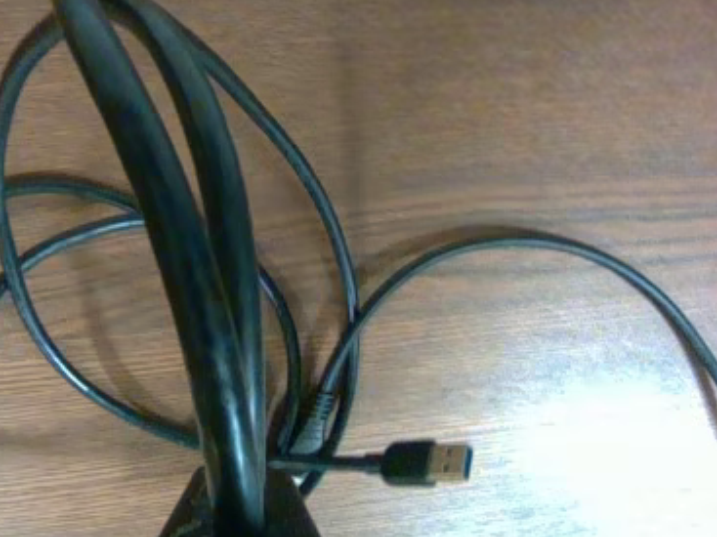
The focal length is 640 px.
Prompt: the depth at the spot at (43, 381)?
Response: 23.6 centimeters.

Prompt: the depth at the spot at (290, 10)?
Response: 25.3 centimeters.

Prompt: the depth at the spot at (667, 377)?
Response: 31.6 centimeters.

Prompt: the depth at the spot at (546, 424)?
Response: 30.1 centimeters.

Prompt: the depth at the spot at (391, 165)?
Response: 27.0 centimeters.

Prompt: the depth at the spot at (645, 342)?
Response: 31.1 centimeters.

